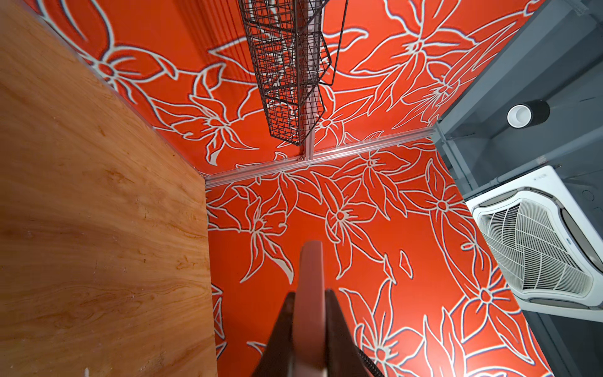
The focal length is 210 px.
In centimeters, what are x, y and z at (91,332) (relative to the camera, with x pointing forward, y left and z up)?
(26.6, 27.0, -17.7)

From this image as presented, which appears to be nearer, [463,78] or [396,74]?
[396,74]

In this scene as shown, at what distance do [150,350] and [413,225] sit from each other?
780 mm

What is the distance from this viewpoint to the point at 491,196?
1.866m

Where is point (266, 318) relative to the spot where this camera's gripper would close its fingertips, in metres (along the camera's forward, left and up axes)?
(0.573, 0.126, -0.355)

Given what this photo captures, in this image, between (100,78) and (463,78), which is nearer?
(100,78)

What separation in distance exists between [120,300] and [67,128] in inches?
9.48

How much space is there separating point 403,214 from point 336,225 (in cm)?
25.3

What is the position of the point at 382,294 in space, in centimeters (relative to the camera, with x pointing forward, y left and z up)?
(69.0, -24.7, -34.5)

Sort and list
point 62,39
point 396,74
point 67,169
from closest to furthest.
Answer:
1. point 67,169
2. point 62,39
3. point 396,74

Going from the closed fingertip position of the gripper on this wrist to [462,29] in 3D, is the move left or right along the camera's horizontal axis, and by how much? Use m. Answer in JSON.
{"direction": "right", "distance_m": 0.367}

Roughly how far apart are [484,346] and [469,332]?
0.155ft

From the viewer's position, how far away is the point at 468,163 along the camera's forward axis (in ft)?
8.288

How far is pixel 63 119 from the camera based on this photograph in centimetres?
28.6

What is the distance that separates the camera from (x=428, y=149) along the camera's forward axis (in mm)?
884

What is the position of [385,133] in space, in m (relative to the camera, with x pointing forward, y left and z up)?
(0.852, -0.318, 0.179)

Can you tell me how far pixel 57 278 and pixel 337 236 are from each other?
65.5cm

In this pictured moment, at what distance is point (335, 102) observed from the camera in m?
0.615

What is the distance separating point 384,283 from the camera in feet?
2.301

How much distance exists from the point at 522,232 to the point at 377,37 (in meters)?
2.076

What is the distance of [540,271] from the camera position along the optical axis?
1.598 m

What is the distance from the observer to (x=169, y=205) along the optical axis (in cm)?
49.5

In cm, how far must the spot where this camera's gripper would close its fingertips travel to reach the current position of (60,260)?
32.8

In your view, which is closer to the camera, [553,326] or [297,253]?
[297,253]

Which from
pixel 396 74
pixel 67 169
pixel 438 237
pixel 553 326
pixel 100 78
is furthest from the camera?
pixel 553 326

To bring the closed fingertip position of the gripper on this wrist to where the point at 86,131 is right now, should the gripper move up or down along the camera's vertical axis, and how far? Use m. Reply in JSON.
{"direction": "up", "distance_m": 0.120}

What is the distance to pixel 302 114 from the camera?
594 mm
